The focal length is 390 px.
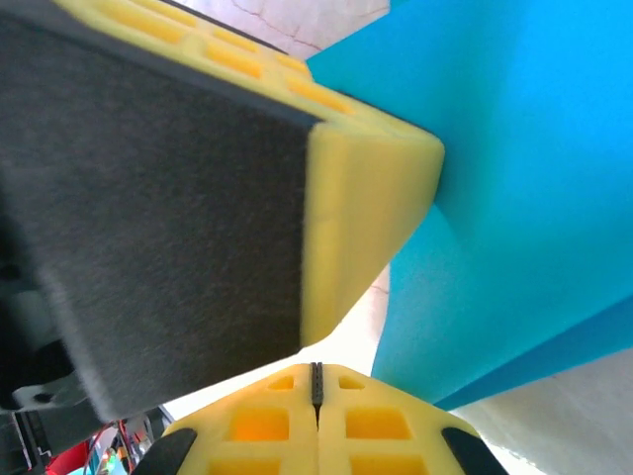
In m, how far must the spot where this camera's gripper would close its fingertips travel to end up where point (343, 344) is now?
0.022

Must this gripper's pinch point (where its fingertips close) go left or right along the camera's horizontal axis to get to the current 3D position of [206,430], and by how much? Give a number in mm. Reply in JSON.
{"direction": "left", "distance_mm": 18}

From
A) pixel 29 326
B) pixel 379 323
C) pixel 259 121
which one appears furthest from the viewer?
pixel 379 323

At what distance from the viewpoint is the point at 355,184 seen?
0.152 ft

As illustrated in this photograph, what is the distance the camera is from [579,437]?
71 mm

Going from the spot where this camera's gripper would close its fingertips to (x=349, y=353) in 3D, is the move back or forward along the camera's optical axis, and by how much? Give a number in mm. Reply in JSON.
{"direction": "forward", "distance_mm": 19}

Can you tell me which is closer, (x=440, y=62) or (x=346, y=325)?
(x=440, y=62)

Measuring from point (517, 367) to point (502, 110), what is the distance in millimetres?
46

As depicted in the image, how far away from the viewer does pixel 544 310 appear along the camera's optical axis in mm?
65

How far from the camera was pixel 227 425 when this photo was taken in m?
0.066

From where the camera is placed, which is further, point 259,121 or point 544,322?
point 544,322

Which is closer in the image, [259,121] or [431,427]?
[259,121]

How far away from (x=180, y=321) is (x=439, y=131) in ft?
0.176

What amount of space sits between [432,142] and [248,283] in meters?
0.039

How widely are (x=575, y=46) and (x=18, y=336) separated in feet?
0.311

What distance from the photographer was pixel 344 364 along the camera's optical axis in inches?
4.52

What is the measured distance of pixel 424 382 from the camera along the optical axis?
0.083 m

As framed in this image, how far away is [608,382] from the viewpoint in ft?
0.211

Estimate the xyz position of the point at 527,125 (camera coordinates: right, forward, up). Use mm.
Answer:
(34, 61, 18)

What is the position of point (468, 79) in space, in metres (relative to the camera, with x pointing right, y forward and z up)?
(0.026, 0.064, 0.026)

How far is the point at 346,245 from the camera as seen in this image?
5.1 centimetres

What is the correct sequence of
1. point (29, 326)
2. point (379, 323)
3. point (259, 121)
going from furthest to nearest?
point (379, 323) → point (29, 326) → point (259, 121)

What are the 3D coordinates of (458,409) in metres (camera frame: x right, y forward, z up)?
(0.034, 0.088, -0.039)

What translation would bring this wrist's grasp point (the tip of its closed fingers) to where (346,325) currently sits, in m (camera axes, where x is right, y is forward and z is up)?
(0.008, 0.017, 0.011)

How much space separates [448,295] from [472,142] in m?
0.030

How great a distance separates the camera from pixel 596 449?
0.069 metres
